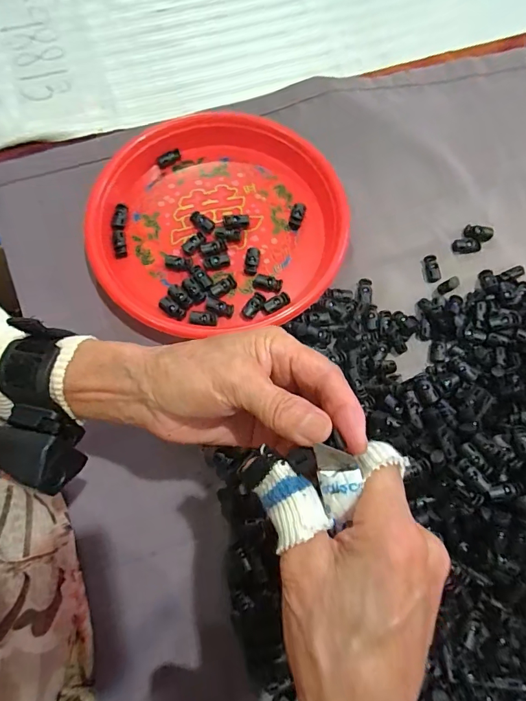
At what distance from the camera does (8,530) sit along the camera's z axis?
31.1cm

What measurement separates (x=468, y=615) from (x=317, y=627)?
0.781ft

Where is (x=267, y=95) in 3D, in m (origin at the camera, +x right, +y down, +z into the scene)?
(0.005, -0.303, 0.491)

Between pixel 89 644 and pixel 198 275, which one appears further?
pixel 198 275

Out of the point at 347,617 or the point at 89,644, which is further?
the point at 89,644

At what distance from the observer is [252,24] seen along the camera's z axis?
53.6 cm

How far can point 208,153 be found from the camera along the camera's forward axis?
1.545 feet

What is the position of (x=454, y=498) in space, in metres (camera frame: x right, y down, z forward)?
(0.148, 0.114, 0.318)

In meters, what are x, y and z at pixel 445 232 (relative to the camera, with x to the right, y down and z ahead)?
(0.195, -0.126, 0.440)

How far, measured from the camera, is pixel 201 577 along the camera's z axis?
0.339 m

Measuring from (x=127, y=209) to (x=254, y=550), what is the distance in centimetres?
35.3

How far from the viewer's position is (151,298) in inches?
16.12

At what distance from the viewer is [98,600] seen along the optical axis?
0.334 metres

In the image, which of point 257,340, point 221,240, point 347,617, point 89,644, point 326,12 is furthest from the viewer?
point 326,12

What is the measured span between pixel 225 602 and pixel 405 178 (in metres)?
0.458

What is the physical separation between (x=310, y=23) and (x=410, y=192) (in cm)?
28.3

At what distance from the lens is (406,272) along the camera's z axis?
42.7 cm

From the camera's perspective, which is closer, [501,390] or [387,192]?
[501,390]

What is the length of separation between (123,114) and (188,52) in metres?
0.126

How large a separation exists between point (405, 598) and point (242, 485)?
7.72 inches

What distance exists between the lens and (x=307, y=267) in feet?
1.371

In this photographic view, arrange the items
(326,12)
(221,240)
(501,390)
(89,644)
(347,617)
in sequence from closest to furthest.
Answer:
(347,617)
(89,644)
(501,390)
(221,240)
(326,12)

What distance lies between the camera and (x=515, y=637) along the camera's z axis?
13.06 inches
